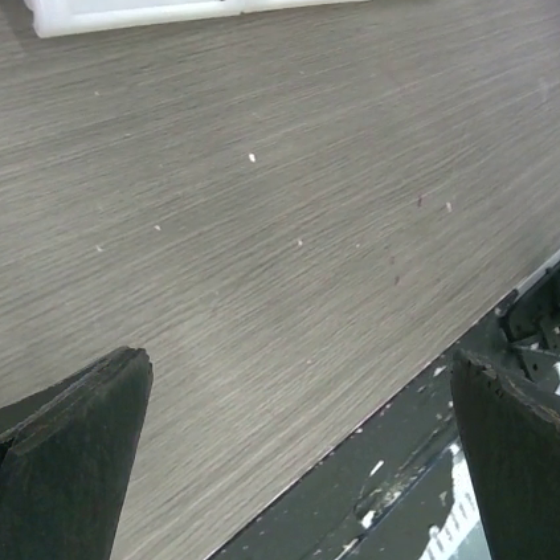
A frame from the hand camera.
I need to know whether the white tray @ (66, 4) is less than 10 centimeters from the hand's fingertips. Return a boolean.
False
